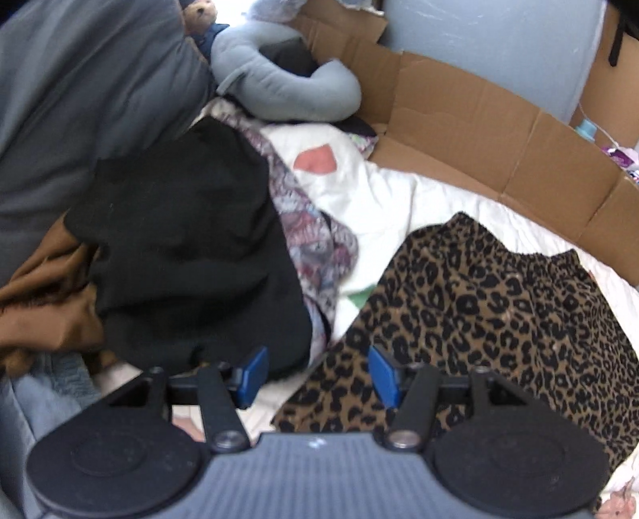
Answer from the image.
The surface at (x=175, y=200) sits 27.6 cm from the camera.
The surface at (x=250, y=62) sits 37.7 cm from the camera.
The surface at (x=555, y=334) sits 29.8 cm from the camera.
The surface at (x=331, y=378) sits 27.4 cm from the camera.
